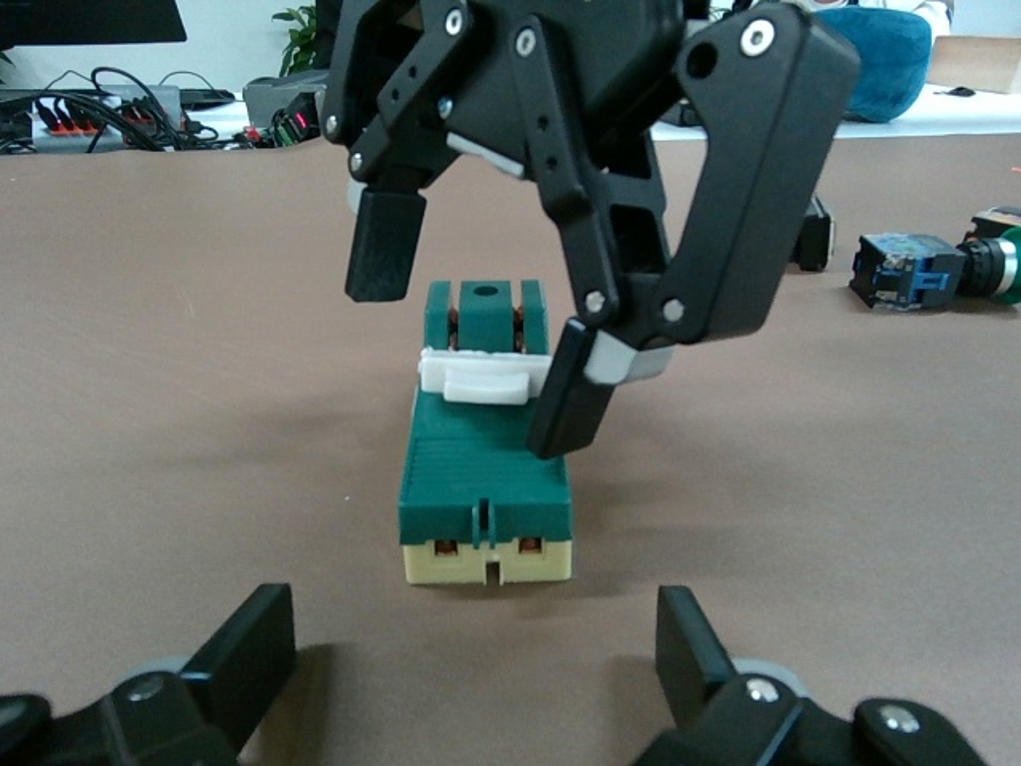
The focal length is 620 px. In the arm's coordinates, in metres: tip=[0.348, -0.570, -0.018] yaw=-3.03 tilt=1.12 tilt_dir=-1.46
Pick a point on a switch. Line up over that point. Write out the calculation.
Switch: pixel (487, 481)
Where the gripper would land: (476, 623)
Error right in the image ≈ 0.004 m
Error up in the image ≈ 0.014 m
Image right, in the arm's axes = (cos(yaw), sin(yaw)) = (cos(-3.03), sin(-3.03)) = (-0.994, -0.111)
Image up, in the arm's axes = (-sin(yaw), cos(yaw)) = (0.111, -0.994)
Move = error right · image right + error up · image up = 0.004 · (-0.994, -0.111) + 0.014 · (0.111, -0.994) = (-0.002, -0.014) m
New position = tip + move = (0.348, -0.570) + (-0.002, -0.014) = (0.346, -0.584) m
Length of the move = √((-0.002)² + (-0.014)²) = 0.014 m
Lined up before the move (within 0.02 m)? 0.014 < 0.02, so yes
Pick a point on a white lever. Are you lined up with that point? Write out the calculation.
White lever: pixel (480, 377)
Where the gripper would land: (476, 623)
Error right in the image ≈ 0.001 m
Error up in the image ≈ 0.040 m
Image right, in the arm's axes = (cos(yaw), sin(yaw)) = (cos(-3.03), sin(-3.03)) = (-0.994, -0.111)
Image up, in the arm's axes = (-sin(yaw), cos(yaw)) = (0.111, -0.994)
Move = error right · image right + error up · image up = 0.001 · (-0.994, -0.111) + 0.040 · (0.111, -0.994) = (0.003, -0.040) m
New position = tip + move = (0.348, -0.570) + (0.003, -0.040) = (0.351, -0.610) m
Length of the move = √(0.003² + (-0.040)²) = 0.040 m
Lined up (within 0.02 m)? 0.040 ≥ 0.02, so no
